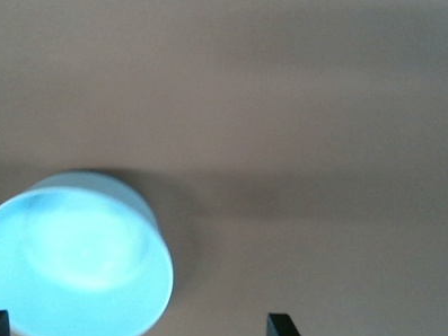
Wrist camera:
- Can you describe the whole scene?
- A light blue cup or bowl with a bright interior is at the lower left, on a plain greyish-brown surface. Soft shadows fall across the surface, and dark gripper tips show at the bottom edge. The rest of the surface is empty.
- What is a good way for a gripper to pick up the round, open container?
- Pinch it by the rim
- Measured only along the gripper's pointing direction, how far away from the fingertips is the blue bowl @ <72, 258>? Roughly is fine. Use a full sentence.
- Along the gripper's pointing direction, the blue bowl @ <72, 258> lies ahead of the fingertips by 139 millimetres.
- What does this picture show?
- A light blue, round, open container, like a cup or bowl, is on a plain greyish-brown surface.
